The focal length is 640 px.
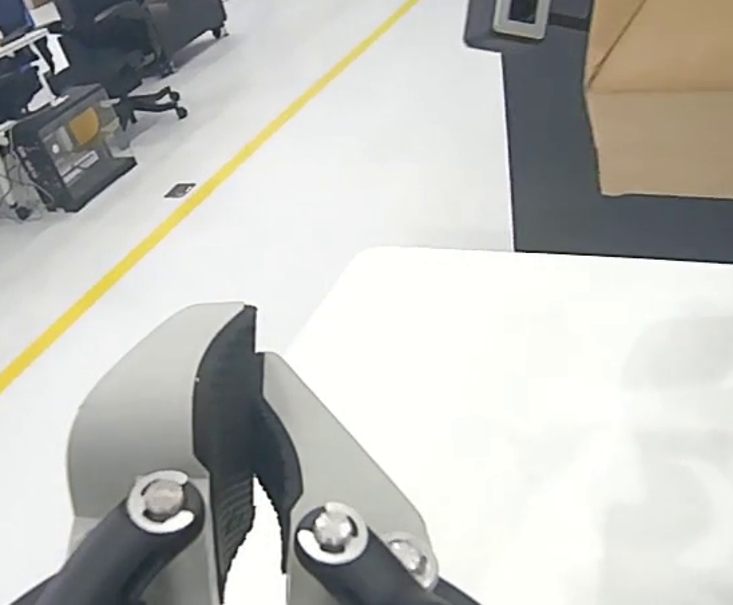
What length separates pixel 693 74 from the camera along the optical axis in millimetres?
203

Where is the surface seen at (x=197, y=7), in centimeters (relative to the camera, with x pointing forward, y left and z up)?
(443.0, 115.8, 203.9)

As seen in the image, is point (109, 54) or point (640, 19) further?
point (109, 54)

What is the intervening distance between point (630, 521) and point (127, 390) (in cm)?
49.2

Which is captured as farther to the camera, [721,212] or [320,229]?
[320,229]

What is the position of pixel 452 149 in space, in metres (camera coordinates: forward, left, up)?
(2.571, -0.318, 0.575)

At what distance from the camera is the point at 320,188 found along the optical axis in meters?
2.54

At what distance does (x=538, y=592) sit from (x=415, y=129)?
249.3 centimetres

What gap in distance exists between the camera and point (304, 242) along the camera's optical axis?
7.370 ft

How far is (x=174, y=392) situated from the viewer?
0.10 metres

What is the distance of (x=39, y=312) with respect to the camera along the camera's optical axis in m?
2.25

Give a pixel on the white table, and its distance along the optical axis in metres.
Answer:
[681, 522], 0.495 metres

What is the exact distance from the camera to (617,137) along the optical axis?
0.25 meters

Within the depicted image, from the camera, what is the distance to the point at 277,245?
226.4 cm

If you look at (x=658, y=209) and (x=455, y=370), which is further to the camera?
(x=658, y=209)

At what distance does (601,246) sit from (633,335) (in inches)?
32.19

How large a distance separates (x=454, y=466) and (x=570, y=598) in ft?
0.48

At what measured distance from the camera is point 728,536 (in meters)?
0.48
